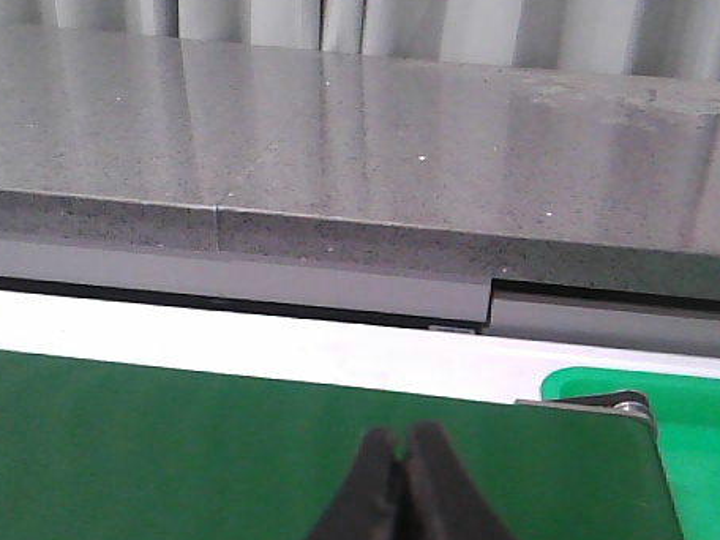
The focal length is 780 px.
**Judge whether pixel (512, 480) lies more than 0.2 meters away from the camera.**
yes

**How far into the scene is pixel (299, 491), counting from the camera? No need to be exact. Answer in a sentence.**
The range from the camera to pixel (299, 491) is 0.38 meters.

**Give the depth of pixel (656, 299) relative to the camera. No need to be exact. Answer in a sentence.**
The distance between the camera and pixel (656, 299) comes out to 0.62 meters.

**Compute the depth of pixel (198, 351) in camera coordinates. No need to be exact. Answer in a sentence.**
The distance between the camera and pixel (198, 351) comes out to 0.61 meters.

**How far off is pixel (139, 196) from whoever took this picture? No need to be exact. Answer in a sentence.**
The distance between the camera and pixel (139, 196) comes out to 0.63 meters.

